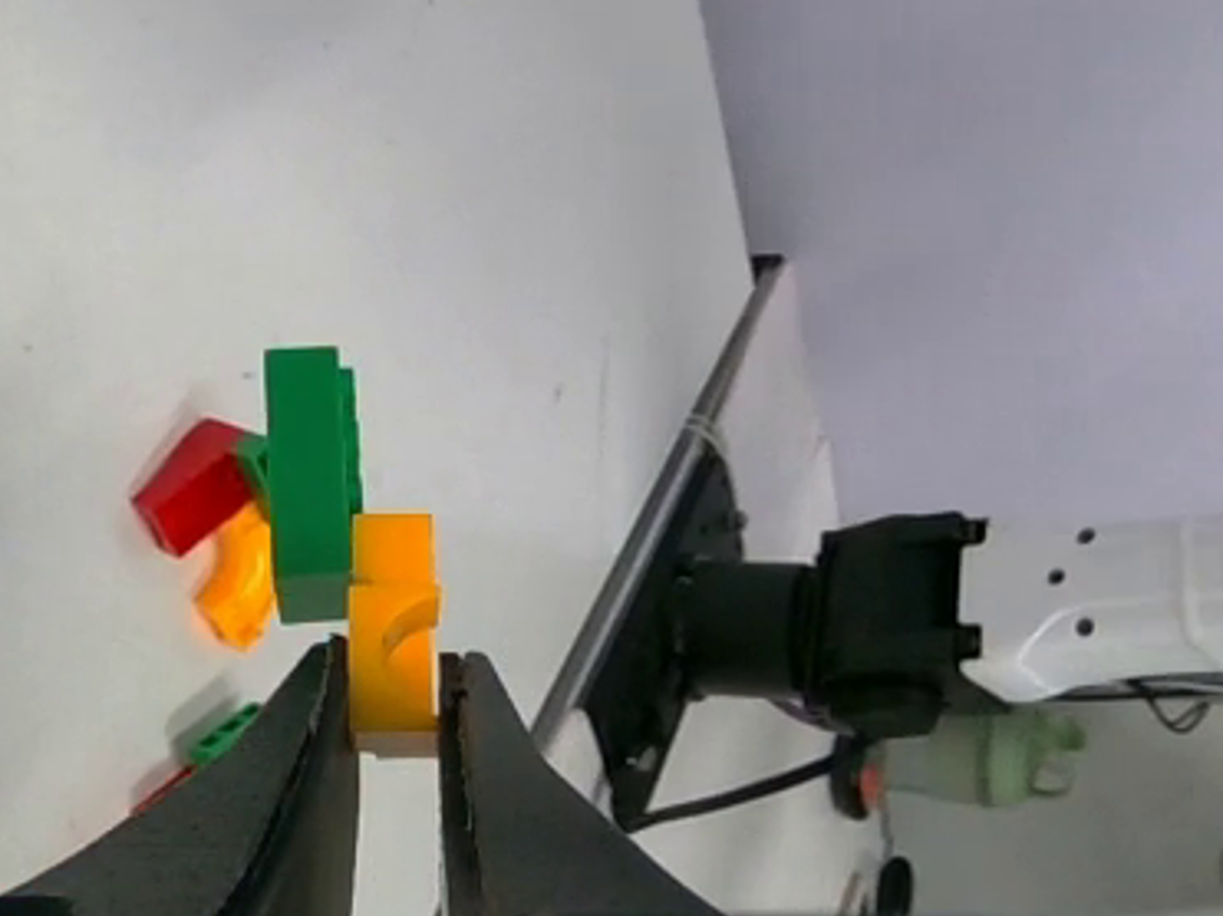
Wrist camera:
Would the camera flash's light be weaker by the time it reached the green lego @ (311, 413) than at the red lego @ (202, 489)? no
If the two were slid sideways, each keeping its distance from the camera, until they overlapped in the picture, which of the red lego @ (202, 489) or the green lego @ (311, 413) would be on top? the green lego
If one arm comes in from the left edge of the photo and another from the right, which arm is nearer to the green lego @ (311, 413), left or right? left
